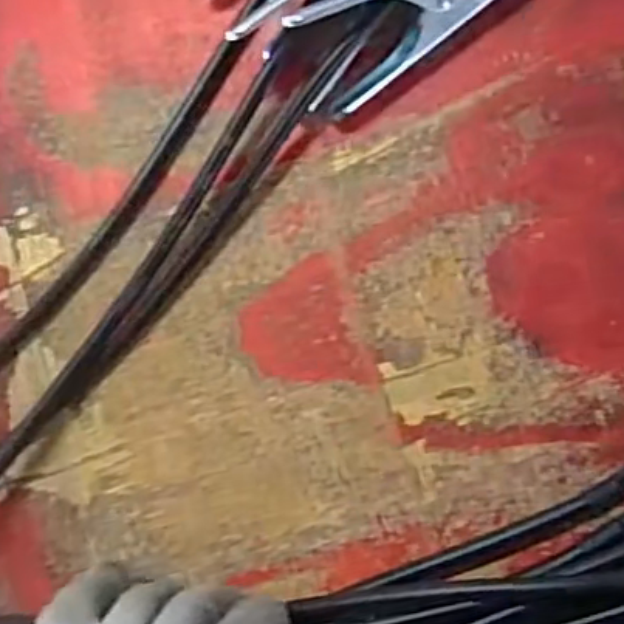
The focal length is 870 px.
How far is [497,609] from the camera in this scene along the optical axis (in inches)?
16.16

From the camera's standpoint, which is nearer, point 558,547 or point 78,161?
point 558,547

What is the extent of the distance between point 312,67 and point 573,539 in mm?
276

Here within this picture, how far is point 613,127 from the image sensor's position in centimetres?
44.1

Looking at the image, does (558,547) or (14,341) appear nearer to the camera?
(558,547)

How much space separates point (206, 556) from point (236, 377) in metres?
0.092

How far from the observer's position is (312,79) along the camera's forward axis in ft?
1.487

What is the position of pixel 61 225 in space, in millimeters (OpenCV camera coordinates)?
(-139, -48, 483)

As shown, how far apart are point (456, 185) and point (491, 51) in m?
0.074

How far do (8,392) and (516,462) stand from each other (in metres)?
0.273

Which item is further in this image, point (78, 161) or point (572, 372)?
point (78, 161)

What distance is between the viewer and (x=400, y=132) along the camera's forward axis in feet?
1.501

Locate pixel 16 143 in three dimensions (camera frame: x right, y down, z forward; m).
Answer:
(-0.167, -0.096, 0.492)

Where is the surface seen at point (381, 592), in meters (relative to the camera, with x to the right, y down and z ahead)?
(0.034, 0.135, 0.421)

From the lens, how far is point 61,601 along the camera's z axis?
0.389 m

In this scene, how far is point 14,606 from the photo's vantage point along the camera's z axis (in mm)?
468

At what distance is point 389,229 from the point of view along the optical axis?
454 millimetres

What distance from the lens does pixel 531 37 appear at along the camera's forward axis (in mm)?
450

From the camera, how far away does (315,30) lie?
451 mm

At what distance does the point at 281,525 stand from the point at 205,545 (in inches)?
1.59

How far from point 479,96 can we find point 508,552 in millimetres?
234
